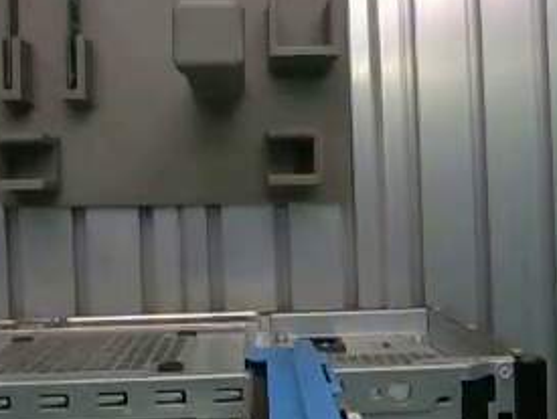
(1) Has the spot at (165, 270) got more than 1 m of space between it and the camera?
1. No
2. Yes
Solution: 1.
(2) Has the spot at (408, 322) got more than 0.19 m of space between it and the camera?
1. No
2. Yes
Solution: 2.
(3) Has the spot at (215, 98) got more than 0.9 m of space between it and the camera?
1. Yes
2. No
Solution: 2.
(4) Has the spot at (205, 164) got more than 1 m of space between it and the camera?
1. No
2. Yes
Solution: 1.
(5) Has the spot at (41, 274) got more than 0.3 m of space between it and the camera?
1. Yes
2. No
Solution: 1.
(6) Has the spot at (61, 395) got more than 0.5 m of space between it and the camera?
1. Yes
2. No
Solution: 2.
